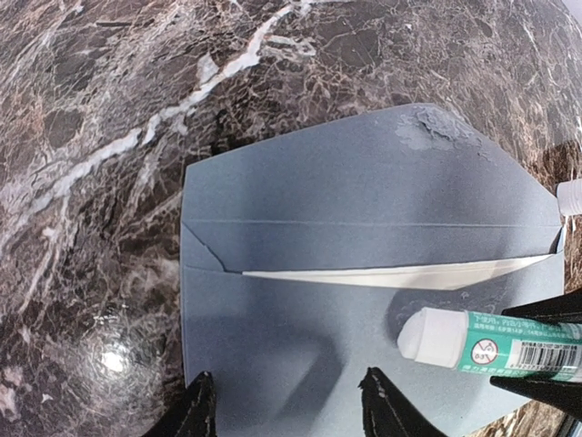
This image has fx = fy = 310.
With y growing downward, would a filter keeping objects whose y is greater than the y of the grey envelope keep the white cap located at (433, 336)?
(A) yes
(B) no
(A)
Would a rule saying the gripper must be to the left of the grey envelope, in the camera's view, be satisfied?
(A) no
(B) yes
(B)
